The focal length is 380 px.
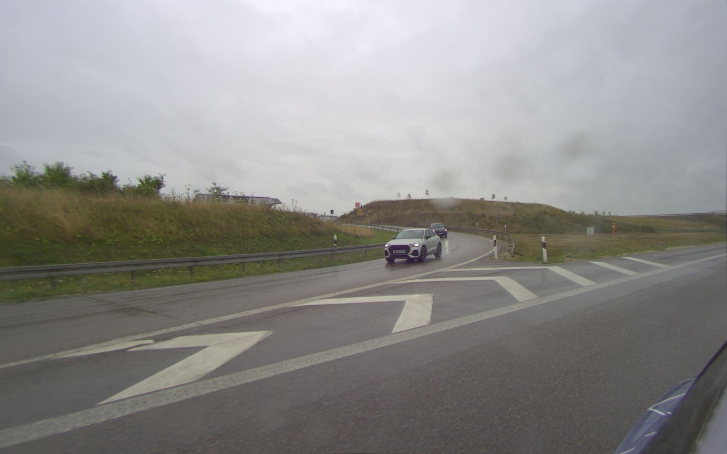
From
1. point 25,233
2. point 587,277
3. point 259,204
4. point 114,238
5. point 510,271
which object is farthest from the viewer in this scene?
point 259,204

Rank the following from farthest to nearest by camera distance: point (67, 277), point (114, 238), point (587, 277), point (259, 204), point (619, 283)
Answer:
point (259, 204) > point (114, 238) > point (67, 277) > point (587, 277) > point (619, 283)

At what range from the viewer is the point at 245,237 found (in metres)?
20.7

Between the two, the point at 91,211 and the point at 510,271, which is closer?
the point at 510,271

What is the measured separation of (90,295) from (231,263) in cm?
833

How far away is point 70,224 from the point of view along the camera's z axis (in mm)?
14348

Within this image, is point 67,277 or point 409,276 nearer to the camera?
point 409,276

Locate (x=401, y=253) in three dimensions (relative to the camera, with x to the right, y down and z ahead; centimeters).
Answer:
(199, 137, 1732)

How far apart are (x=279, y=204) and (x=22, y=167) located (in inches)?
593

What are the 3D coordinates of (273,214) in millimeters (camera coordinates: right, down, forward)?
(-5728, -525, 25192)

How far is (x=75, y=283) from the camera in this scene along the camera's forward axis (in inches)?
432

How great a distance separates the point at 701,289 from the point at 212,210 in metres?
20.6

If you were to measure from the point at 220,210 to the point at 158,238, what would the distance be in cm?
523

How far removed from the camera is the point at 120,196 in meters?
20.0

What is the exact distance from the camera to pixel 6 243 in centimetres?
1253

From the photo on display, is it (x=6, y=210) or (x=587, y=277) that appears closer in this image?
(x=587, y=277)

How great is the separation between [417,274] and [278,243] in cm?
1244

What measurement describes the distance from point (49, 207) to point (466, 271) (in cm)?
1576

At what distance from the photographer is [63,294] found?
9.50 metres

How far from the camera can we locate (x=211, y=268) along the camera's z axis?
16.6 metres

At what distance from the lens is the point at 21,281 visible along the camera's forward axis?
1157cm

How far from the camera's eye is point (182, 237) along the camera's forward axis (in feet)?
57.7

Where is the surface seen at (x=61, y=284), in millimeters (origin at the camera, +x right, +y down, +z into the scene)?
(-9400, 1877, 11902)
